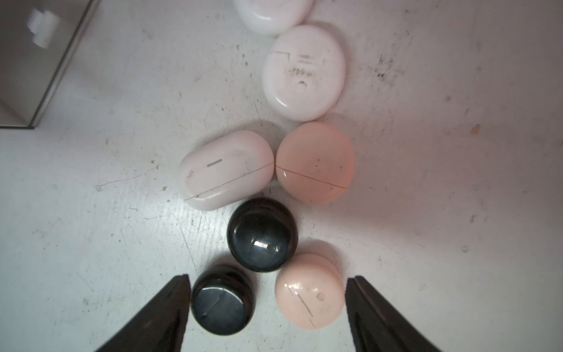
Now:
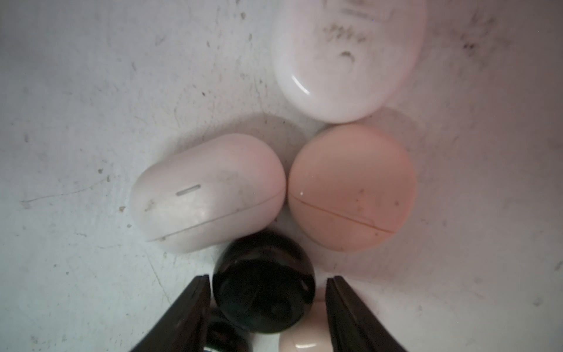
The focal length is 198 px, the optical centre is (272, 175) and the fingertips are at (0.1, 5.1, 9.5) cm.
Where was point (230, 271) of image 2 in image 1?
[238, 221]
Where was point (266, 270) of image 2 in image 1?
[263, 218]
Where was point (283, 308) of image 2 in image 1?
[276, 247]
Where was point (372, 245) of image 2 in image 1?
[331, 198]
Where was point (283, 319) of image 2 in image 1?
[277, 256]
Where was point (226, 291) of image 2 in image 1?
[236, 236]
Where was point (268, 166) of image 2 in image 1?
[262, 147]
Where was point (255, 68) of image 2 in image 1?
[254, 92]
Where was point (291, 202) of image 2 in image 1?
[278, 173]
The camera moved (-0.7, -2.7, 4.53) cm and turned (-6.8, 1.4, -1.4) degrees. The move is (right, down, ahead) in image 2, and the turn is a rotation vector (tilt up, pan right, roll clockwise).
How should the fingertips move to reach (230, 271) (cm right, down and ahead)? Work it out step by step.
In image 1: (238, 221)
Lens distortion: small
With the camera's turn undone = (238, 221) rotated by (6.8, -1.4, 1.4) degrees = (233, 196)
Disparity in y = 196 - 271 = -75 px
Pixels from centre = 196 - 175 = 21 px
Depth = (focal length · move down - pixels from centre · move ahead) / disparity = (198 · (-2.7) - 21 · 4.53) / (-75) = (-534.6 - 95.13) / (-75) = -629.73 / (-75) = 8.4 cm
Right of the camera ≈ -1.8 cm
Down from the camera ≈ 3.8 cm
Offset = (right, down, depth) - fingertips = (-1.8, 3.8, 8.4) - (0.1, 5.1, 9.5) = (-1.9, -1.3, -1.1) cm
Would closing now pinch that exact spot? maybe
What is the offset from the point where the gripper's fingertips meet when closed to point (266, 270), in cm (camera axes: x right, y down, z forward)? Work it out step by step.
In image 1: (263, 218)
Lens distortion: small
With the camera's turn undone = (263, 218) rotated by (6.8, -1.4, 1.4) degrees = (258, 194)
Disparity in y = 194 - 270 = -76 px
Pixels from centre = 194 - 175 = 19 px
Depth = (focal length · move down - pixels from centre · move ahead) / disparity = (198 · (-2.7) - 19 · 4.53) / (-76) = (-534.6 - 86.07) / (-76) = -620.67 / (-76) = 8.2 cm
Right of the camera ≈ -0.2 cm
Down from the camera ≈ 3.7 cm
Offset = (right, down, depth) - fingertips = (-0.2, 3.7, 8.2) - (0.1, 5.1, 9.5) = (-0.3, -1.4, -1.3) cm
Would closing now pinch that exact spot? no
